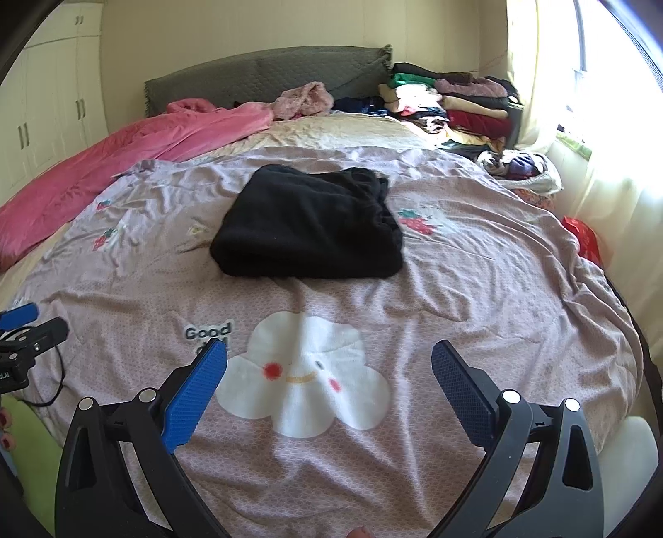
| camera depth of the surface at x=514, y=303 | 0.219 m |
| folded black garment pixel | x=309, y=224 |
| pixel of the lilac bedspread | x=456, y=282 |
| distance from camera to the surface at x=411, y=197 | 0.393 m |
